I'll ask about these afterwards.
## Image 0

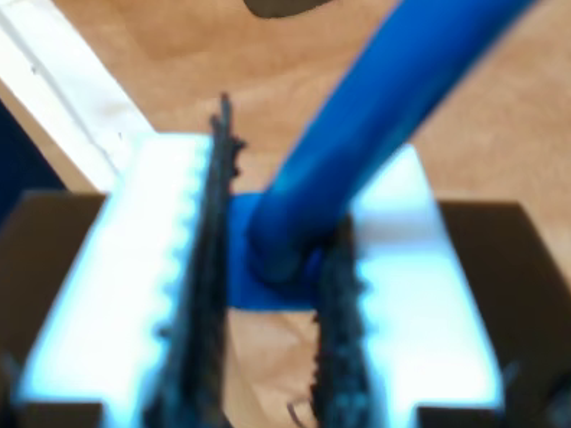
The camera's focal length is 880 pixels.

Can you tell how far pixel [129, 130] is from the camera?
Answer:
39 centimeters.
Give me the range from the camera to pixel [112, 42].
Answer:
35 centimeters.
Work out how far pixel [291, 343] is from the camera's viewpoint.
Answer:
46 centimeters.
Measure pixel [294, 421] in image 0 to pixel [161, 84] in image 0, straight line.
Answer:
22 centimeters.
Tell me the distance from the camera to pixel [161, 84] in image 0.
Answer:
37 centimeters.
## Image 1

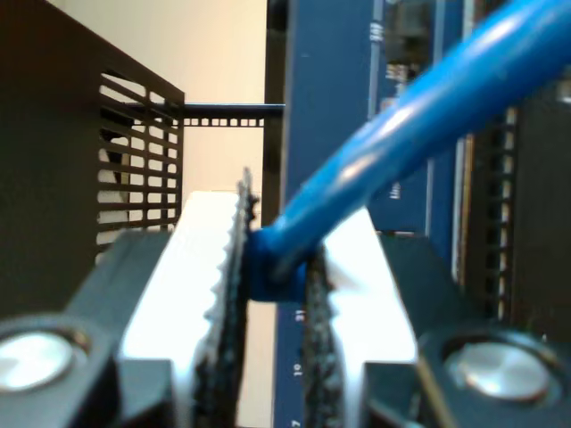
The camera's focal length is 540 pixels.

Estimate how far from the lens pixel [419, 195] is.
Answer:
17 centimeters.
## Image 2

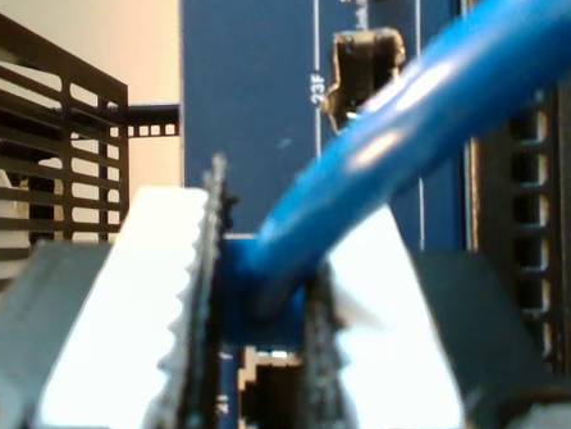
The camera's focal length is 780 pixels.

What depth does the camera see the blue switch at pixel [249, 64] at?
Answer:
14 centimeters.
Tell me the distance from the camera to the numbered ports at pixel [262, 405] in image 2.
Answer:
14 centimeters.
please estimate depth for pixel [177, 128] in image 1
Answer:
71 centimeters.
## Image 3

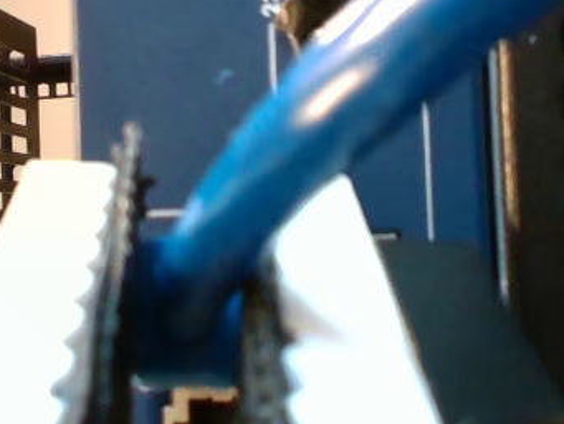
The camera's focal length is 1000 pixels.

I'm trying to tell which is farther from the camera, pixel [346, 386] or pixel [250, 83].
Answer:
Pixel [250, 83].
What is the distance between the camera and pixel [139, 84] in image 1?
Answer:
54 centimeters.
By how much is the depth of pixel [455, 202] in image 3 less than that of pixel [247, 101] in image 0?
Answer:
25 centimeters.
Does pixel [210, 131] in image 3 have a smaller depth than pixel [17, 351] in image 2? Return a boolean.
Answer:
False
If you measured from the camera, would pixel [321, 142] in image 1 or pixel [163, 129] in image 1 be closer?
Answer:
Pixel [321, 142] in image 1.
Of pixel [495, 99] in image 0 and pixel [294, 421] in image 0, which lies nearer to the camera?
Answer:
Pixel [495, 99] in image 0.
